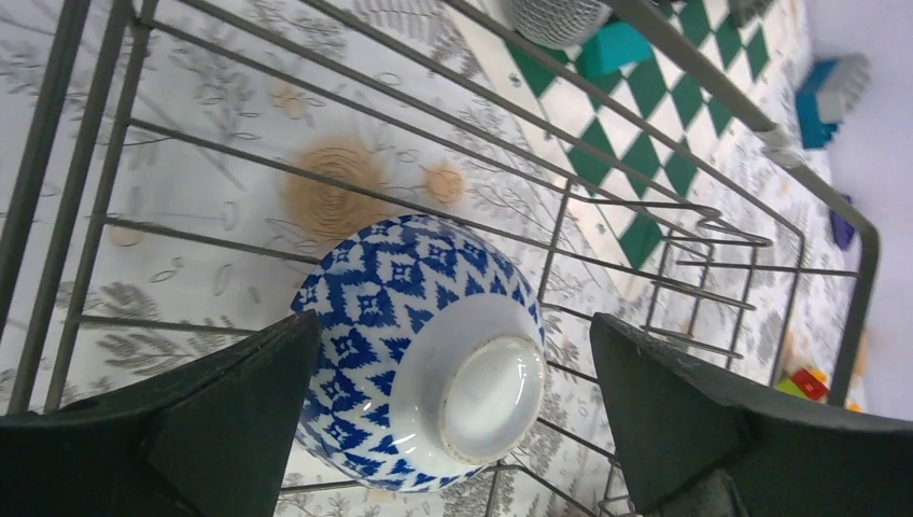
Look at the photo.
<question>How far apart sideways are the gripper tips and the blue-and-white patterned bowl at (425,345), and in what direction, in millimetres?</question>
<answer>left: 8mm</answer>
